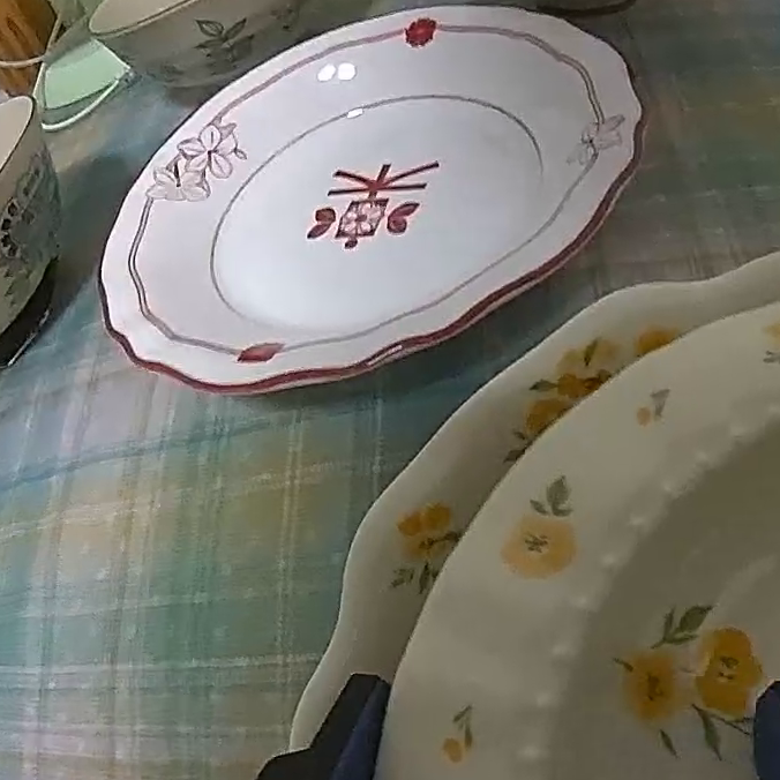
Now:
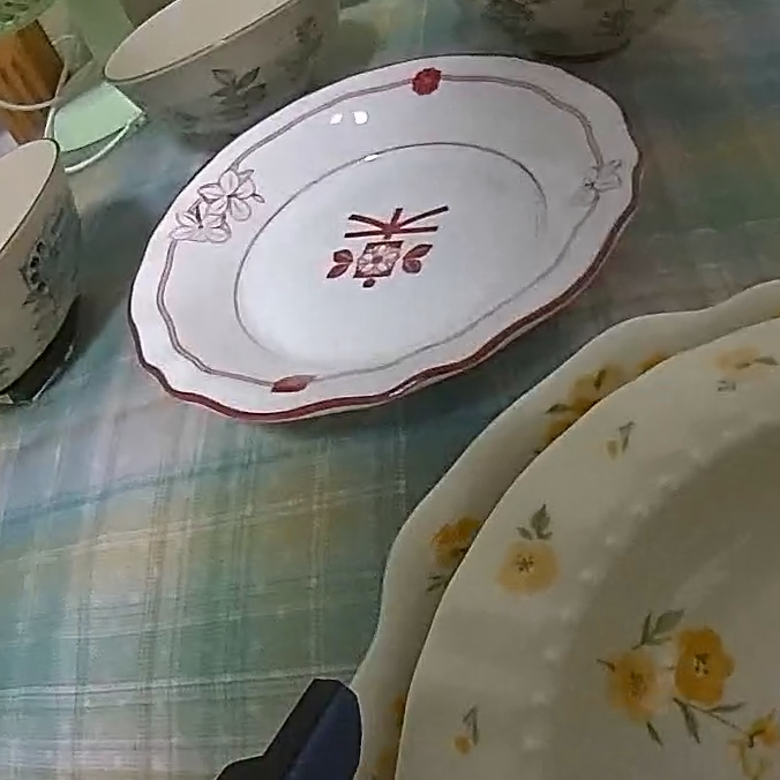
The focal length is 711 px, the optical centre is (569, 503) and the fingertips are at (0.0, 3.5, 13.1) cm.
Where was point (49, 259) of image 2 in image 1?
[21, 220]
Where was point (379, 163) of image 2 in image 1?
[367, 117]
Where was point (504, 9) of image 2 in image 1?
out of view
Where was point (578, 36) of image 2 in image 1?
out of view
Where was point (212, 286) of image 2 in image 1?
[188, 247]
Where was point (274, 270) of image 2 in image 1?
[252, 230]
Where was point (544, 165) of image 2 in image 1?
[541, 120]
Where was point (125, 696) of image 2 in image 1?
[89, 678]
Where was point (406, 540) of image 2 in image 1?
[370, 527]
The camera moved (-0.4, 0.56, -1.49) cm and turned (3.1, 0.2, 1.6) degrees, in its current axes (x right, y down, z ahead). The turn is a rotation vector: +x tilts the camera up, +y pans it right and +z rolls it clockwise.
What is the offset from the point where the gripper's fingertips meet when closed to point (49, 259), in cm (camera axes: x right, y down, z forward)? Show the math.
Same point in image 1: (21, 220)
Lens distortion: too large to triangulate
Depth by eye ~ 19.8 cm
Right of the camera ~ -19.2 cm
Down from the camera ~ -9.0 cm
From the fingertips = (right, down, depth) - fingertips = (-19.2, -9.0, 19.8) - (0.0, 3.5, 13.1) = (-19.2, -12.5, 6.7) cm
Between the fingers? no
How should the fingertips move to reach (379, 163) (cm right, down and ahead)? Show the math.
Same point in image 1: (367, 117)
Lens distortion: too large to triangulate
Depth by eye ~ 25.2 cm
Right of the camera ~ -7.6 cm
Down from the camera ~ -13.5 cm
From the fingertips = (right, down, depth) - fingertips = (-7.6, -13.5, 25.2) - (0.0, 3.5, 13.1) = (-7.6, -17.0, 12.1) cm
Between the fingers? no
